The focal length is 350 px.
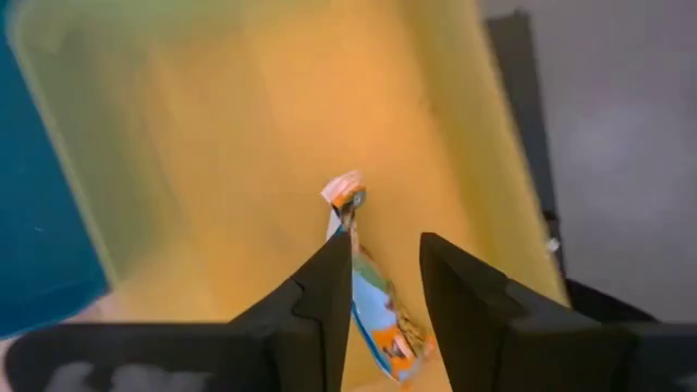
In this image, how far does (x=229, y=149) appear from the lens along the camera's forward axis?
212mm

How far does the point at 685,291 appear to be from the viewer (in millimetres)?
238

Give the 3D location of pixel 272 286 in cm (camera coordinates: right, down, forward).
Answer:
(-4.6, 5.8, 21.9)

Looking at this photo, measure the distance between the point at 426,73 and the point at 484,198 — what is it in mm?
79

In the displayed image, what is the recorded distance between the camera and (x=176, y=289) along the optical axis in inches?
8.59

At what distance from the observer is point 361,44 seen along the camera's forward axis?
20.9 centimetres

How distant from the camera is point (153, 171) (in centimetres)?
21.1

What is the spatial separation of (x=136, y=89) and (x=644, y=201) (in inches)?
13.04

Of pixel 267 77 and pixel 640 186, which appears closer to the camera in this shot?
pixel 267 77

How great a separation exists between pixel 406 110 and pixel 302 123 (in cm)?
6.3

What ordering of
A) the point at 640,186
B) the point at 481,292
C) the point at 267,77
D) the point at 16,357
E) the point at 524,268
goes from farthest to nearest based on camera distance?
the point at 640,186, the point at 267,77, the point at 524,268, the point at 481,292, the point at 16,357

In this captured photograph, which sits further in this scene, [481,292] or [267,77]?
[267,77]

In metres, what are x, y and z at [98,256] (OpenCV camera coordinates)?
(-0.154, 0.039, 0.216)

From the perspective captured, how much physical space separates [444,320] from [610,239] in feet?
0.70

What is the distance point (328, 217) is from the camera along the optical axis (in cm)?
21.8

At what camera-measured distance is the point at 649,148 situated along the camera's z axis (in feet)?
0.76

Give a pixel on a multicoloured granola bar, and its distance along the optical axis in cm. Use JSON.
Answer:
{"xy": [365, 294], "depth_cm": 19.4}

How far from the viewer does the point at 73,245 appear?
0.704 ft
